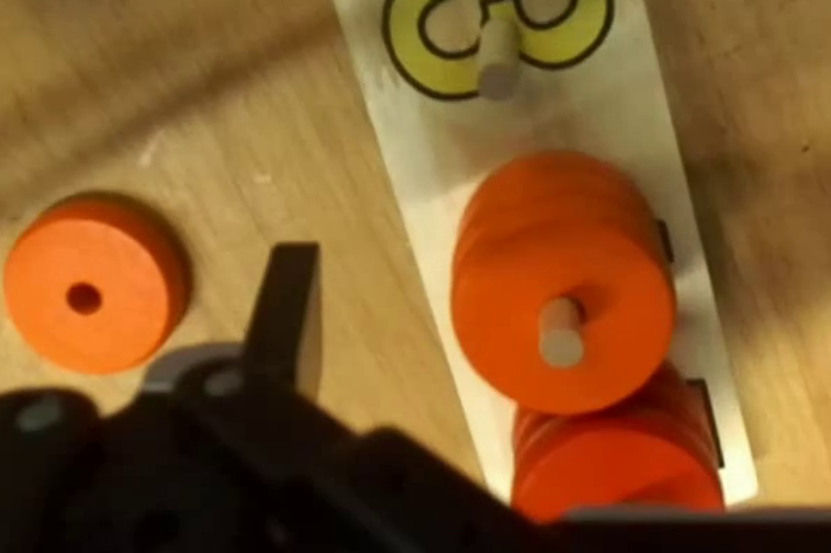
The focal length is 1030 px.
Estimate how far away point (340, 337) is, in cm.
21.9
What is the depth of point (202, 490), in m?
0.113
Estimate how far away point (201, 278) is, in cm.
21.7
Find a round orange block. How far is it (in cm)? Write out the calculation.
Pixel: (94, 267)
Endpoints: (33, 223), (158, 348)
Span in pixels = √((158 - 33)² + (348 - 223)²) = 177 px
Actual span ≈ 3.6 cm
Distance from the camera = focal length · actual span / span in pixels = 1030 · 3.6 / 177 = 20.9 cm
